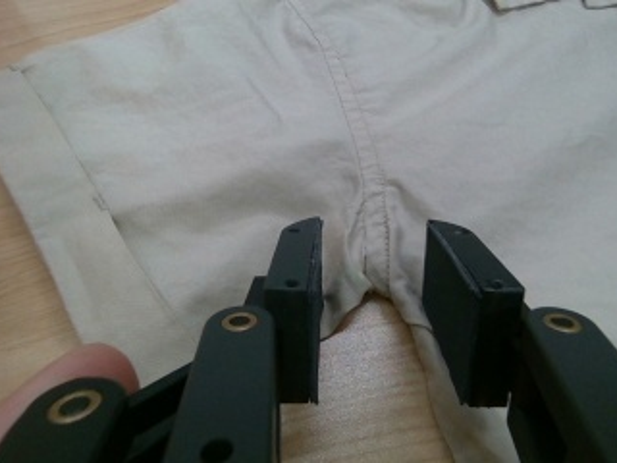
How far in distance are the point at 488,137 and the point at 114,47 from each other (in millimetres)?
141

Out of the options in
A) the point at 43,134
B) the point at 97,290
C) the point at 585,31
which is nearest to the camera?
the point at 97,290

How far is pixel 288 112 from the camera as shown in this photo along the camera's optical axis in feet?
0.473

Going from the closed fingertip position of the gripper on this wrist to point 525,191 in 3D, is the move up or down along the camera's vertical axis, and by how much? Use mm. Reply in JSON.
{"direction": "up", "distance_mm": 19}

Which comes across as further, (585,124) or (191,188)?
(585,124)

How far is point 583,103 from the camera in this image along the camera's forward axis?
140mm

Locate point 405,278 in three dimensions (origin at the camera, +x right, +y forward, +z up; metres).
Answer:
(0.023, 0.095, -0.011)

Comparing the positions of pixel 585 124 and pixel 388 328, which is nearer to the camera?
pixel 388 328

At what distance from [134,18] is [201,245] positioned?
0.127m

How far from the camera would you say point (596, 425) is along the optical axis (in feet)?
0.150

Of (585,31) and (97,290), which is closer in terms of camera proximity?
(97,290)

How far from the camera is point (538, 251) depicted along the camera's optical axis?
0.101 m

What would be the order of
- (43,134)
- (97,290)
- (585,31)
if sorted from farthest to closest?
(585,31)
(43,134)
(97,290)

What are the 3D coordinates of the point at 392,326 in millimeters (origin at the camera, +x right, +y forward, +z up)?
(21, 101, -23)

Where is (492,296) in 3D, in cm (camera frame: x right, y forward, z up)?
(3.0, 6.7, -1.1)

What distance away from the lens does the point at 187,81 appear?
0.154 meters

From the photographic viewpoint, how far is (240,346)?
6.4 cm

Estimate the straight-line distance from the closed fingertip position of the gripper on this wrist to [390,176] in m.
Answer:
0.024

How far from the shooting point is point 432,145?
0.125 meters

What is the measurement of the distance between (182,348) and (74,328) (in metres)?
0.026

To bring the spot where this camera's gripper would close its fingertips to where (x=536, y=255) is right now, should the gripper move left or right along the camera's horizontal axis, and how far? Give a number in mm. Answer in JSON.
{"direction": "right", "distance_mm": 39}

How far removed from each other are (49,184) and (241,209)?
49mm

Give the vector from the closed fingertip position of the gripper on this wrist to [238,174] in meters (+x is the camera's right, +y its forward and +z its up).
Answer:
(-0.036, 0.000, 0.023)

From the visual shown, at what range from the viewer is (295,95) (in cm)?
15.0

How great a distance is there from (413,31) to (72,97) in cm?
13.4

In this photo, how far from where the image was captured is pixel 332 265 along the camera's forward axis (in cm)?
9.8

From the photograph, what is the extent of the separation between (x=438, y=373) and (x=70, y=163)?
10.9 cm
